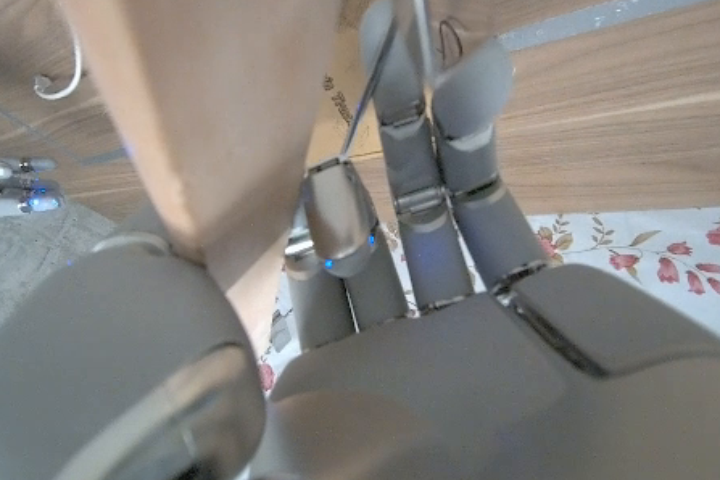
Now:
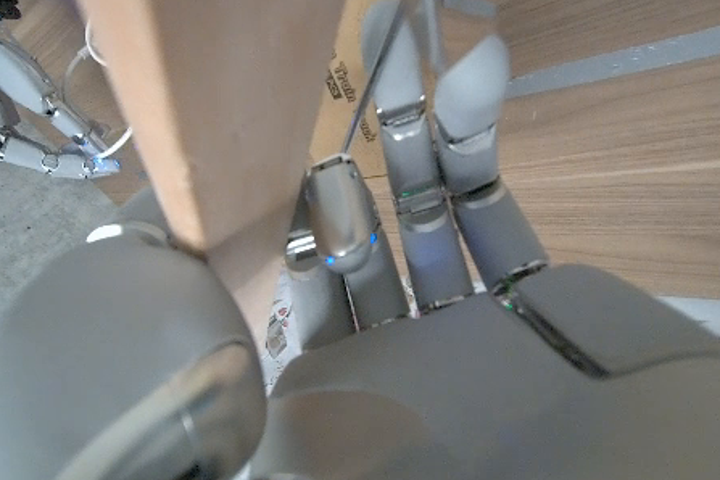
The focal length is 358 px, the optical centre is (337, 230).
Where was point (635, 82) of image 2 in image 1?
[616, 33]
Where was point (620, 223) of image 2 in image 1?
[592, 158]
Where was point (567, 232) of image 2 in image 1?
[542, 170]
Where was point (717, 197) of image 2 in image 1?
[681, 128]
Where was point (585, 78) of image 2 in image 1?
[567, 32]
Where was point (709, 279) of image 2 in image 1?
[665, 194]
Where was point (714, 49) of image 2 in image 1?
out of view
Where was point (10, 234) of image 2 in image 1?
out of view
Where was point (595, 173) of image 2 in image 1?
[571, 118]
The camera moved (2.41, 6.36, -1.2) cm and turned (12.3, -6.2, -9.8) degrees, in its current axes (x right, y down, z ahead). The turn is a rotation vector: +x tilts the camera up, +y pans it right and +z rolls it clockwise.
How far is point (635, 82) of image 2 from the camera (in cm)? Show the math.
In image 1: (616, 33)
Lens distortion: small, but non-square pixels can throw off triangulation
Depth: about 26.8 cm
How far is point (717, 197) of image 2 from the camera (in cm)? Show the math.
In image 1: (681, 128)
Lens distortion: small, but non-square pixels can throw off triangulation
Depth: about 30.1 cm
